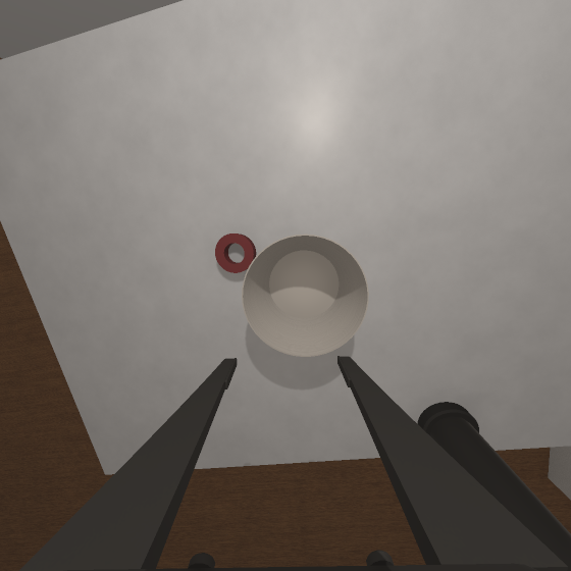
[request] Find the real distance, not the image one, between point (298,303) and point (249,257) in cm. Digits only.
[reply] 10.7
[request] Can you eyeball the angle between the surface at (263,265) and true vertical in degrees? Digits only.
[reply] 14
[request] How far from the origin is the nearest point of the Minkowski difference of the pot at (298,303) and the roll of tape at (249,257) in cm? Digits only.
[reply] 2.7
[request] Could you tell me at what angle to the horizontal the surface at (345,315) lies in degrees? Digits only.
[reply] 76
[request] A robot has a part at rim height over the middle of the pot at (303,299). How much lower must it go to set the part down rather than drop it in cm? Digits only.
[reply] 8.2
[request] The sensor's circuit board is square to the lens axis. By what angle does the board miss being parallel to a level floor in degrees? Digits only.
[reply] 13
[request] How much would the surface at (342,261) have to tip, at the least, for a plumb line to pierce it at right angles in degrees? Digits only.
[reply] 76
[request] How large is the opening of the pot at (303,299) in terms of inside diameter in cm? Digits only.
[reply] 15.2
